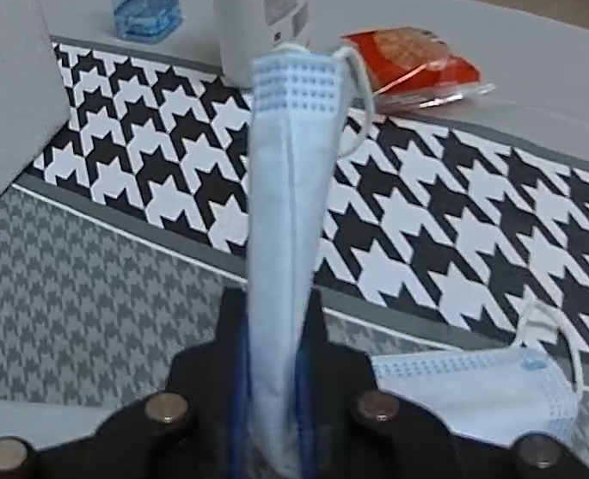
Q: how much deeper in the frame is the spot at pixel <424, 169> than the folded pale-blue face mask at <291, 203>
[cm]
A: 16.0 cm
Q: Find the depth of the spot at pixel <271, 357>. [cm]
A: 10.3 cm
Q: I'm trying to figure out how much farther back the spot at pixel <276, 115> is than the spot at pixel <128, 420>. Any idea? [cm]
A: 2.6 cm
